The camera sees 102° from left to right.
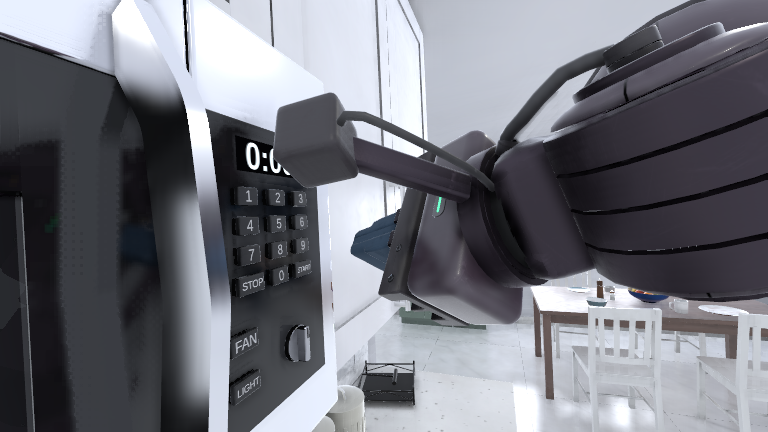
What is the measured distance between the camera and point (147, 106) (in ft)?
0.548

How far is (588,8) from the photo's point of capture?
123.4 cm

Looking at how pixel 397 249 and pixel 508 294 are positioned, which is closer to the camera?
pixel 508 294

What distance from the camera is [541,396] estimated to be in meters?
2.686

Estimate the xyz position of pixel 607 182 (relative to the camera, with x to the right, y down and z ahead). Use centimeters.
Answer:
(6.8, -1.0, 9.6)

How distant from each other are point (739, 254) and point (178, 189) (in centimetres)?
21.2

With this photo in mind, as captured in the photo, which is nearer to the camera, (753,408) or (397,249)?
(397,249)

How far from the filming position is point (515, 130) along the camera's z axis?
5.31 inches

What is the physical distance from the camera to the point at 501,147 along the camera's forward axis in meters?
0.142

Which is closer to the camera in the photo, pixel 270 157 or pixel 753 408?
pixel 270 157

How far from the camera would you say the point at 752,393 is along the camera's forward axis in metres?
1.918

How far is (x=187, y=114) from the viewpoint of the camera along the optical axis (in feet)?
0.518

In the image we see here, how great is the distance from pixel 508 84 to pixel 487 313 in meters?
2.133

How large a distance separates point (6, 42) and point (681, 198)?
0.849 ft

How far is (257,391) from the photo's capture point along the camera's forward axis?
26.5cm

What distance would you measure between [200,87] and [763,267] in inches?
11.42

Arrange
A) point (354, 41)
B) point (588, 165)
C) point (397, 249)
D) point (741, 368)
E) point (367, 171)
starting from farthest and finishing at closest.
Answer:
point (741, 368) > point (354, 41) > point (397, 249) > point (367, 171) > point (588, 165)

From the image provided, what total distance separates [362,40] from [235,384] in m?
0.727

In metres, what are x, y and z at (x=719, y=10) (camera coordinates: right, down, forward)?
(0.146, -0.089, 0.137)

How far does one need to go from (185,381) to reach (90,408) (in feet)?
0.156

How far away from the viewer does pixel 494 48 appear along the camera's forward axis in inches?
59.40

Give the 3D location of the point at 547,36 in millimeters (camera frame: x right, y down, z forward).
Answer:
(737, -810, 1424)

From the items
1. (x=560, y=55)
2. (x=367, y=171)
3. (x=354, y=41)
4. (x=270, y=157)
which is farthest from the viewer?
(x=560, y=55)
